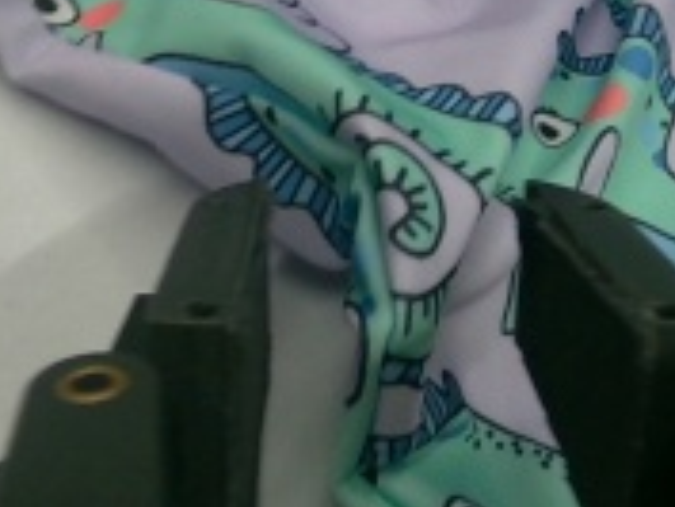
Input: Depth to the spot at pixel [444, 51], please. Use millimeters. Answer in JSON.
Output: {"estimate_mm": 134}
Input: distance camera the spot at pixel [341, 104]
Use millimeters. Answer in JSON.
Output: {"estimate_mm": 101}
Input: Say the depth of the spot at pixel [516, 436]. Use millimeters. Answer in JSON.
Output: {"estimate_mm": 100}
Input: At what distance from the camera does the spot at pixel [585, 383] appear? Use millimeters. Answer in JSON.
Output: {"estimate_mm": 79}
